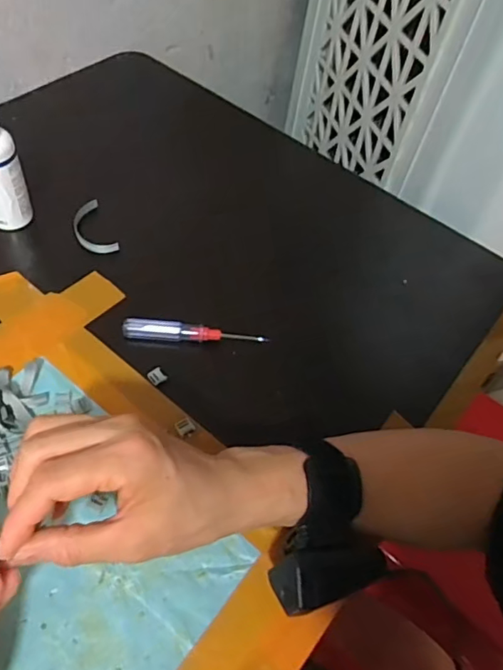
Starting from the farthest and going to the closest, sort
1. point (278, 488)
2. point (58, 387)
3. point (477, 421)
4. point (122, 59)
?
point (477, 421), point (122, 59), point (58, 387), point (278, 488)

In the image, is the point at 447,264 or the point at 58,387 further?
the point at 447,264

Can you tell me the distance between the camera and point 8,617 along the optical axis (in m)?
0.324

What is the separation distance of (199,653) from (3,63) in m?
0.623

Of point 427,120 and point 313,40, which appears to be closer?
point 427,120

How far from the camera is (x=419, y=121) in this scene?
67.3 centimetres

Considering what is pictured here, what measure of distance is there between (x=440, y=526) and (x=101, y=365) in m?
0.278

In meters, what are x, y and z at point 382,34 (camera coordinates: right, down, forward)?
(0.173, -0.396, 0.703)

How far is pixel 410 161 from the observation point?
711mm

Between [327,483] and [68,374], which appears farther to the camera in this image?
[68,374]

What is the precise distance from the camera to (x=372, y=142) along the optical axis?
78.4cm

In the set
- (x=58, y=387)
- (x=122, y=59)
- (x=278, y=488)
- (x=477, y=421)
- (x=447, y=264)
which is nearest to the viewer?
(x=278, y=488)

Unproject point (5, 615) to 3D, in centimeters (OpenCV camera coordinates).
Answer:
(-15.1, 17.2, 32.5)

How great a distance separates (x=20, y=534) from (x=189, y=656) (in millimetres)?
139

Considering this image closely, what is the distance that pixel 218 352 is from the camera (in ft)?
1.506

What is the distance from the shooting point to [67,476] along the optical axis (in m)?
0.257

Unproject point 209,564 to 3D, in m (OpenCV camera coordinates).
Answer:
(-0.028, 0.152, 0.356)

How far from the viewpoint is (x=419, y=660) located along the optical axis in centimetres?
80.4

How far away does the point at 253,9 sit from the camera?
0.909m

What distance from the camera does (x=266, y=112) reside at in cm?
108.4

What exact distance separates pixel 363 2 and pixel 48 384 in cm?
66.0

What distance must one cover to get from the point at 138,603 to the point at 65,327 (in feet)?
0.727

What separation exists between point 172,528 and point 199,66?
2.553ft
